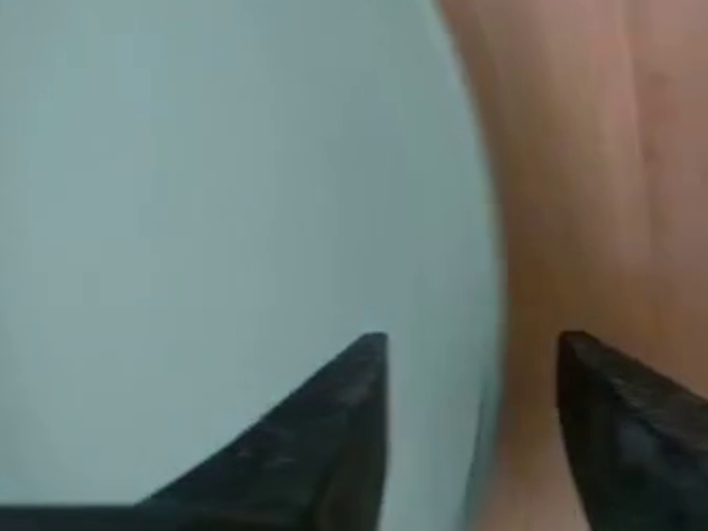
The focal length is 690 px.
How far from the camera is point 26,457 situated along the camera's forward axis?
181 millimetres

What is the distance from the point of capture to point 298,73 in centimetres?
12.9

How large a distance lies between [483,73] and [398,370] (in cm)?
5.5

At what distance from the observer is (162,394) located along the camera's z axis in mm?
157

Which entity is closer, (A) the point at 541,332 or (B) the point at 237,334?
(A) the point at 541,332

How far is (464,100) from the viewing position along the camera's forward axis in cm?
11.3

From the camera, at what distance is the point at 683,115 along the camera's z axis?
10.2 centimetres

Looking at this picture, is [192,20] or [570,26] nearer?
[570,26]

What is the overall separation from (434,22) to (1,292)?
0.133 metres

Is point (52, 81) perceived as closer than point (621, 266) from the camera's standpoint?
No

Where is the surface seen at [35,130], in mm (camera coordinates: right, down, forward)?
(-76, -33, 172)

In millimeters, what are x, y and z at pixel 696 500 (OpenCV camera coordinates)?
(32, 22, 62)

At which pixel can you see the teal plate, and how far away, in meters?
[130, 183], 0.157 meters

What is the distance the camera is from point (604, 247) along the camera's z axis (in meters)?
0.110

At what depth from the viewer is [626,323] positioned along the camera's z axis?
10.9 cm

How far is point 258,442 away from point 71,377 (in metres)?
0.118

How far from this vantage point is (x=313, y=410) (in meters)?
0.079

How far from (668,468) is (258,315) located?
90 millimetres
